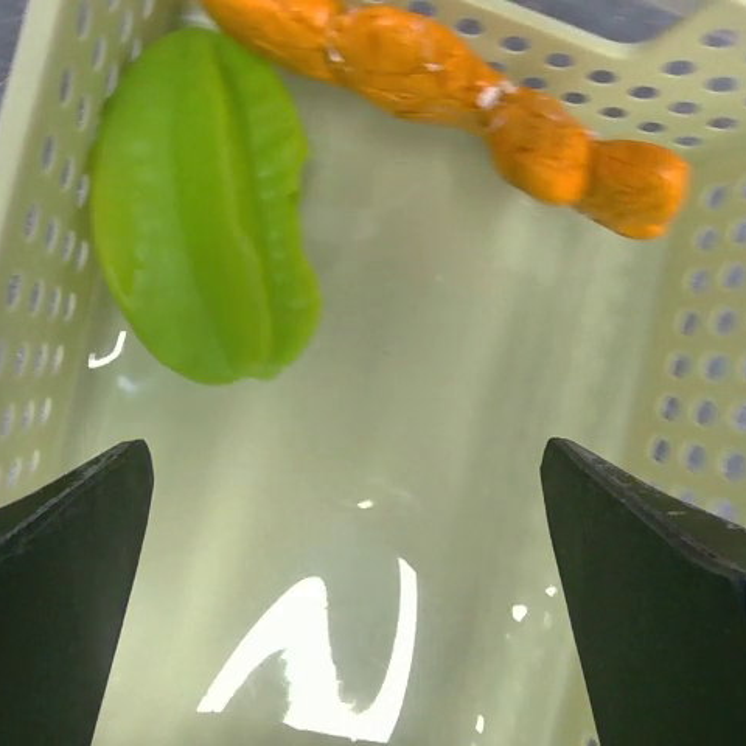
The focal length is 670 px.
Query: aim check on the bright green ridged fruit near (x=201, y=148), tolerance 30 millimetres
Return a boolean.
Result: False
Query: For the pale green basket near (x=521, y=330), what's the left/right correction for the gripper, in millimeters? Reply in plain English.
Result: Laterally, the pale green basket lies away from the gripper tips by 61 millimetres to the right.
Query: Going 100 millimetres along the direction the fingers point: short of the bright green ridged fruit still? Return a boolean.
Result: False
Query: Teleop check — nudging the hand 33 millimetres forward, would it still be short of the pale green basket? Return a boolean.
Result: True
